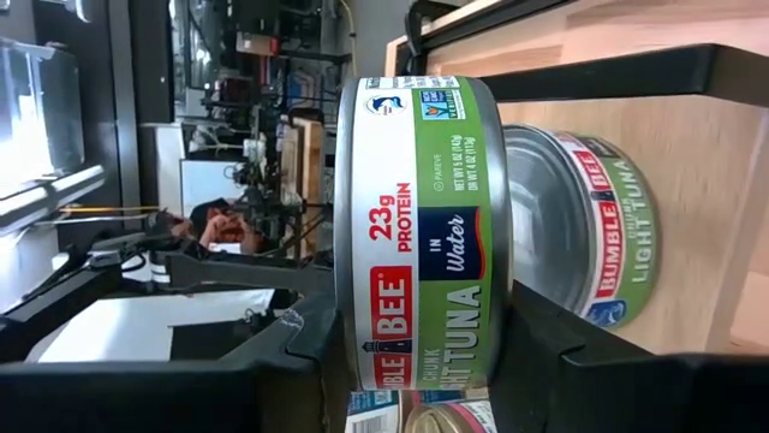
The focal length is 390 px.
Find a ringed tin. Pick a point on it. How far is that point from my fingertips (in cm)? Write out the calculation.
Where the fingertips would meet: at (419, 281), depth: about 10.9 cm
Ringed tin: at (423, 221), depth: about 7.2 cm
Forward = object depth - fingertip depth = 7.2 - 10.9 = -3.7 cm
Right of the fingertips: about -0.3 cm
Down from the fingertips: about -1.7 cm
Total distance = sqrt(forward^2 + right^2 + down^2) = sqrt((-3.7)^2 + (-0.3)^2 + (-1.7)^2) = 4.1 cm
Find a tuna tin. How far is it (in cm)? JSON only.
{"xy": [583, 203], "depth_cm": 11.9}
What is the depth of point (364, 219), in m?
0.073
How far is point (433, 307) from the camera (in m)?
0.074
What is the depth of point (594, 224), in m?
0.116
